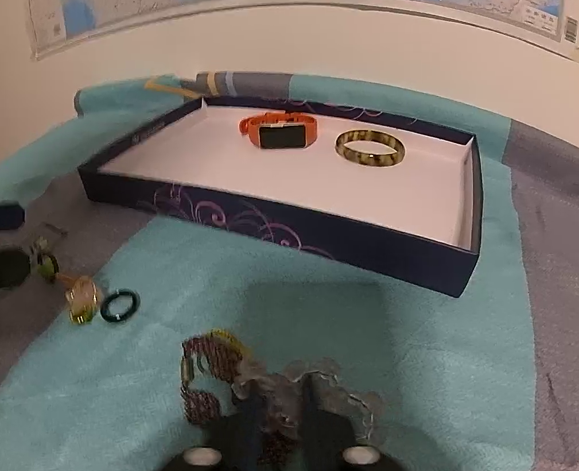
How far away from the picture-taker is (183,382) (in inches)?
5.43

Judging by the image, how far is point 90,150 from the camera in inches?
14.54

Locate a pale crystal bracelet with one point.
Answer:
(322, 371)

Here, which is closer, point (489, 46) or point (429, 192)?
point (429, 192)

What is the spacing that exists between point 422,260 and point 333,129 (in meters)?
0.21

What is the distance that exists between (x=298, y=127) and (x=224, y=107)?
12.5 centimetres

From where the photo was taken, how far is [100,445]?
4.40 inches

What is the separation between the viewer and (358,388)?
0.442ft

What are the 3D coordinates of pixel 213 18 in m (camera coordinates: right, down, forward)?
(-0.097, -0.302, 0.407)

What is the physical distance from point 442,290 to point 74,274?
0.22 meters

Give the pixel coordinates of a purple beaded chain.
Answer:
(206,365)

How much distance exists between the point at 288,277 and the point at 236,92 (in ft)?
1.09

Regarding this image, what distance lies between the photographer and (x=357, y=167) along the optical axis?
286 mm

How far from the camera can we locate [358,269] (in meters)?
0.19

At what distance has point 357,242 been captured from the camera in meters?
0.18

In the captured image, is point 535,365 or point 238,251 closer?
point 535,365

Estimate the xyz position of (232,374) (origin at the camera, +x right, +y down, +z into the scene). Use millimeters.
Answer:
(-24, 58, 139)

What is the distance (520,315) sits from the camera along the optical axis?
6.40 inches

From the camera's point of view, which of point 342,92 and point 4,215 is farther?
point 342,92
